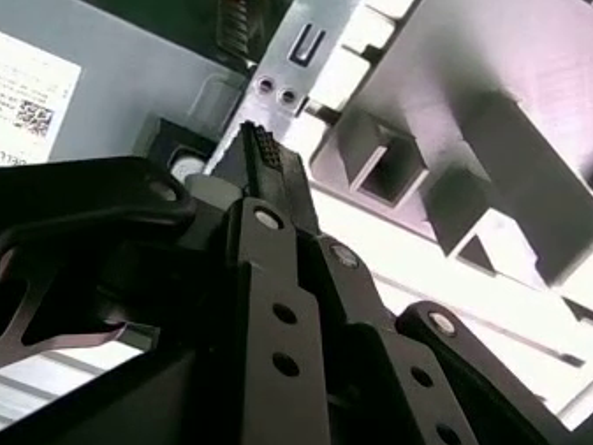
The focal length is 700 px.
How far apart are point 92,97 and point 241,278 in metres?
0.125

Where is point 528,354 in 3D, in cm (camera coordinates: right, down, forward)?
(15.6, 8.9, 49.5)

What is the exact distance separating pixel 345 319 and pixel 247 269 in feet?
0.062

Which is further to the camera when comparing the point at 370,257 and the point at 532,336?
the point at 532,336

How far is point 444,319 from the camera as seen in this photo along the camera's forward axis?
128mm

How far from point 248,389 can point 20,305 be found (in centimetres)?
4.2

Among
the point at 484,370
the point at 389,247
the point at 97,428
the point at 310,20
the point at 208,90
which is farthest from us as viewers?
the point at 389,247

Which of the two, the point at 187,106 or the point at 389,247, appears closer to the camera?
the point at 187,106

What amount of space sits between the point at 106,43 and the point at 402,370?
0.140m

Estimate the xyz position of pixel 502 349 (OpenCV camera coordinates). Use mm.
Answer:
(137, 85, 490)

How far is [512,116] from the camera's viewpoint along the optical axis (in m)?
0.365

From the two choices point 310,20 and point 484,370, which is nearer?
point 484,370

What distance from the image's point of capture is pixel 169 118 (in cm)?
21.0

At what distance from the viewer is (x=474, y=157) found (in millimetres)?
401

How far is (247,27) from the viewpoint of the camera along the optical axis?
0.242 m

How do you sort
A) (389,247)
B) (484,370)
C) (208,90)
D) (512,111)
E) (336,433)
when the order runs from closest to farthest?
(336,433)
(484,370)
(208,90)
(512,111)
(389,247)

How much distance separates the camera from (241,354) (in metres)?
0.084

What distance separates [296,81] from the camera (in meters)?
0.193

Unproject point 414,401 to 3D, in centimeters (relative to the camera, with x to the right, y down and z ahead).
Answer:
(1.5, 2.3, 9.2)

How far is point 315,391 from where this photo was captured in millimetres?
85

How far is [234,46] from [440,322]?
0.414 feet

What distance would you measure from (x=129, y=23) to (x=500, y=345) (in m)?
0.373

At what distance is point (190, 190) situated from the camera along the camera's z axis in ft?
0.441
